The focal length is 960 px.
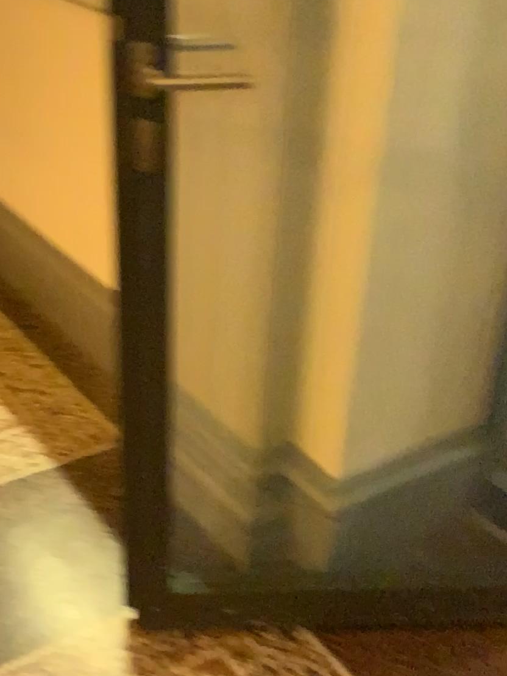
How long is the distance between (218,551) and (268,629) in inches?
7.4

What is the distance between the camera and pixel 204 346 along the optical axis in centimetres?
206

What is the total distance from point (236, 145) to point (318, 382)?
18.7 inches

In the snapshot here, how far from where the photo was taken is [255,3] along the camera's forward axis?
168cm

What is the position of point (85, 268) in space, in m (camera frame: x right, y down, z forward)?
(-0.47, -0.19, 2.68)

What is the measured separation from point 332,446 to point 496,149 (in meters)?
0.63

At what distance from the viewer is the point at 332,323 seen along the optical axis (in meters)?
1.80

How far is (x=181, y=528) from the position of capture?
1.95 metres

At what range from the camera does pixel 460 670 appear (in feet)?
5.86

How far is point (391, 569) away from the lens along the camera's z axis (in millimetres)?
1882

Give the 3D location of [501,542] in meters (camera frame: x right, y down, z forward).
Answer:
(0.52, 0.43, 2.04)

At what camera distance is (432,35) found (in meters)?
1.59

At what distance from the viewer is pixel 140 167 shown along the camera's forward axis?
1395mm

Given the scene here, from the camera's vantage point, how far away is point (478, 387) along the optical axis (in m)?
2.09

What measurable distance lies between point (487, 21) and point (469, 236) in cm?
39

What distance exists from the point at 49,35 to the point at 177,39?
144cm

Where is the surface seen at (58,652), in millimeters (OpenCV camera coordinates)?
(-365, 589, 1760)

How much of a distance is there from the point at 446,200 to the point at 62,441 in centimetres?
112
